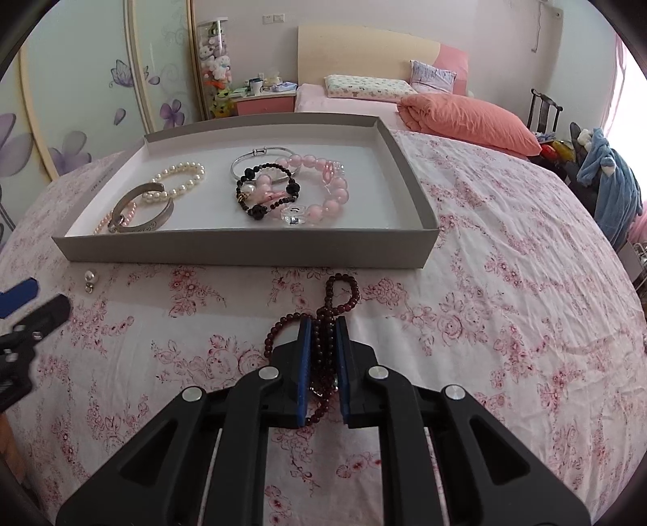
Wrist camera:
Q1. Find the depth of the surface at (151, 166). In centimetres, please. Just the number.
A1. 24.8

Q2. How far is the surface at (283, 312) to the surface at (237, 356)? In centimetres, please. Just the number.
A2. 3.5

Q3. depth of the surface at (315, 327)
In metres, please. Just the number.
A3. 0.118

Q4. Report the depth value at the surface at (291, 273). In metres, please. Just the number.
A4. 0.151

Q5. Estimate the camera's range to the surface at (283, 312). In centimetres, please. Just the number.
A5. 13.5

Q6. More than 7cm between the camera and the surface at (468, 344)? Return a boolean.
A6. true

